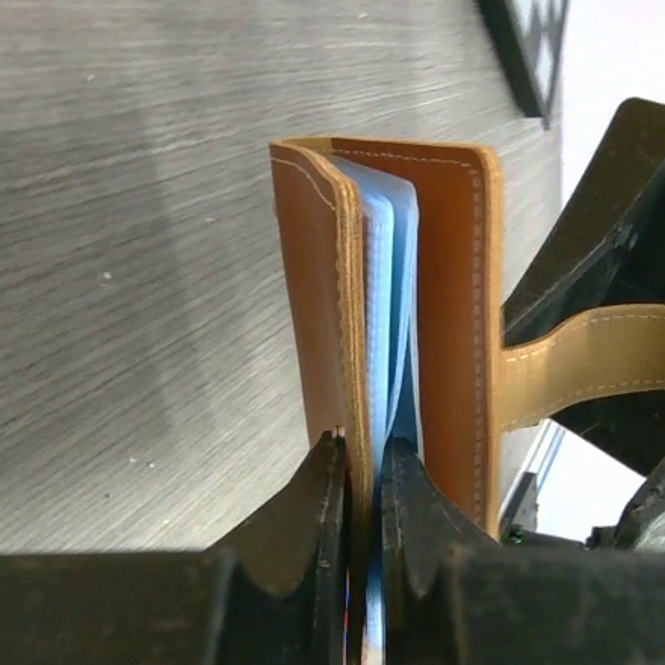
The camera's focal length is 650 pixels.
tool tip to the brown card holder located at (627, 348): 2.7 inches
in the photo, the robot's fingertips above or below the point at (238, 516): above
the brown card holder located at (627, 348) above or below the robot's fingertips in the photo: above
